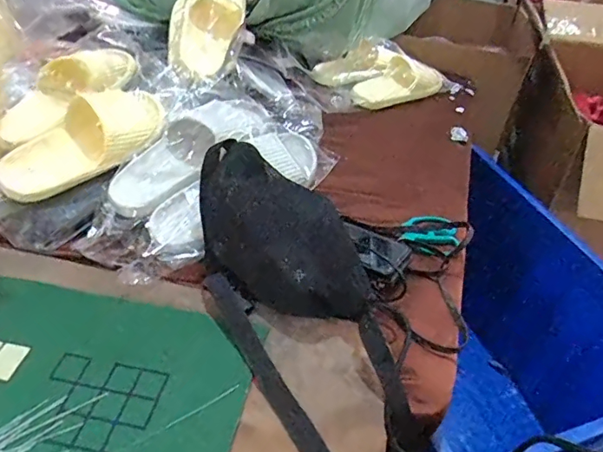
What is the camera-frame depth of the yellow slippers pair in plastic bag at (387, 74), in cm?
110.0
